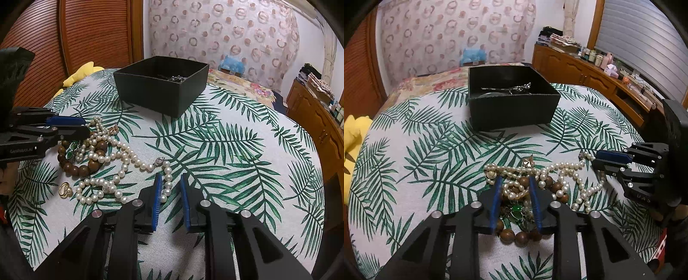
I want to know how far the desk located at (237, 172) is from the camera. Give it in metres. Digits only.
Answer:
0.135
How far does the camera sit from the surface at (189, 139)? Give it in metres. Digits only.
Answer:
0.166
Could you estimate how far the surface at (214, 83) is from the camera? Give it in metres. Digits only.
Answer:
0.957
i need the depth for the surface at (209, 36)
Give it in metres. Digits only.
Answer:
1.358
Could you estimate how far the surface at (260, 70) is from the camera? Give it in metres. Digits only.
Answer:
1.347
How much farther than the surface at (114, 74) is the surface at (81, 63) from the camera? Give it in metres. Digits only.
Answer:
0.491
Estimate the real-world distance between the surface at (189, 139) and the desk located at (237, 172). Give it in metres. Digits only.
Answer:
0.071
